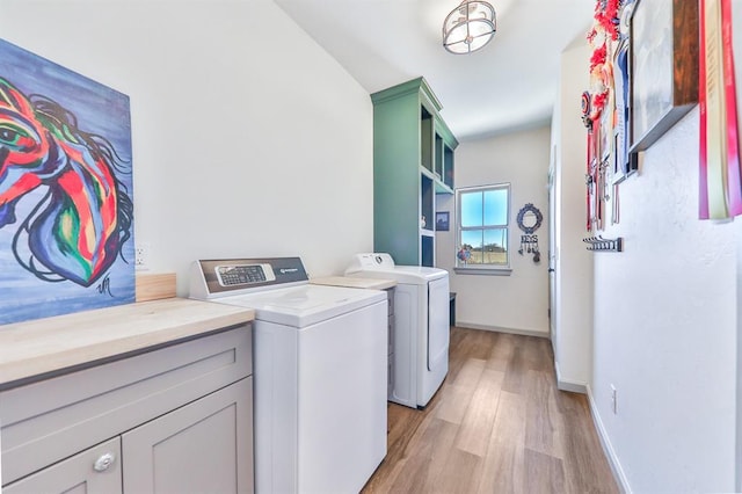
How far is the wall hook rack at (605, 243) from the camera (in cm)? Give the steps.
Edges: (583, 242), (622, 242)
Actual span ≈ 20.2 cm
Span in the image = 622 - 583 = 39 px
Focal length ≈ 280 px
Distance from the camera = focal length · actual span / span in the image = 280 · 20.2 / 39 = 145.0 cm
